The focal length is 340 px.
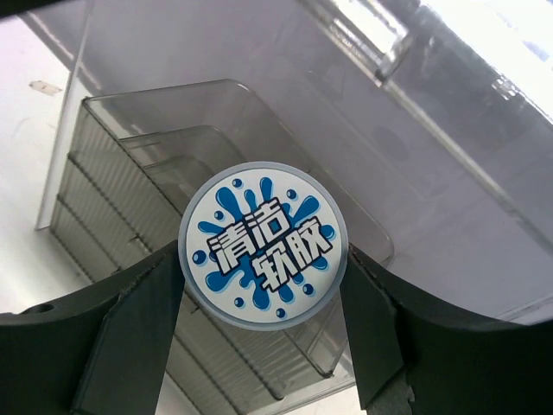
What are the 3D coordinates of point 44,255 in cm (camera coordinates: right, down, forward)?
(-21.0, 3.9, 30.3)

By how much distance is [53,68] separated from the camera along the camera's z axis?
45.1 centimetres

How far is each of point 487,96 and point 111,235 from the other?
32.2 cm

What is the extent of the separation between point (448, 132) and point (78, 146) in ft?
0.986

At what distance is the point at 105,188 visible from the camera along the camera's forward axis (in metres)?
0.249

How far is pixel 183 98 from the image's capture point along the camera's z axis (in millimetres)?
317

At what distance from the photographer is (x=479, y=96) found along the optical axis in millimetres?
273

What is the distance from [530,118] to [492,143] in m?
0.031

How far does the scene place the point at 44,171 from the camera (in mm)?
353

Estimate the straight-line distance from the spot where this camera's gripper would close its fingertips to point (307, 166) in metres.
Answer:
0.227

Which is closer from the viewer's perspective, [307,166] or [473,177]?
[473,177]

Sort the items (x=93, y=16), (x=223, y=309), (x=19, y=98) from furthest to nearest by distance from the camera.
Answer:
(x=93, y=16)
(x=19, y=98)
(x=223, y=309)

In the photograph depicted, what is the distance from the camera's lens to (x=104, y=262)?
0.947 ft

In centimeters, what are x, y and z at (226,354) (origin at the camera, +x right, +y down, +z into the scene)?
(-3.6, 10.3, 24.5)

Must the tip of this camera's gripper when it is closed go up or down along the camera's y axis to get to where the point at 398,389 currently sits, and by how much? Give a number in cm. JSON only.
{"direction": "down", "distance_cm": 2.6}

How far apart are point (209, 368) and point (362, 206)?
21.3 cm

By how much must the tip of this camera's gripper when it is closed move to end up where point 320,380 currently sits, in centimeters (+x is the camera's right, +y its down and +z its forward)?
(3.4, 8.8, 5.9)

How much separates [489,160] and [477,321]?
0.885ft

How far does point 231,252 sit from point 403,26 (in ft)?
0.842

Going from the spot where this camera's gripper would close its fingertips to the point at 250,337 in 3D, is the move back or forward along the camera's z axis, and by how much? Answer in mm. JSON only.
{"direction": "forward", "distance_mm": 75}

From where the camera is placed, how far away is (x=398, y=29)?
0.277 meters

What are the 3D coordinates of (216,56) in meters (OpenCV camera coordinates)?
(-0.068, -0.175, 0.378)

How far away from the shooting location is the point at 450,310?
78 mm

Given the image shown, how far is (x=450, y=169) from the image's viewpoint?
0.997 feet

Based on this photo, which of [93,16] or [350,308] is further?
[93,16]

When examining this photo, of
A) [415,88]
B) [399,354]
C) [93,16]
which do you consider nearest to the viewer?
[399,354]

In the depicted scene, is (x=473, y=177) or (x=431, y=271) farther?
(x=431, y=271)
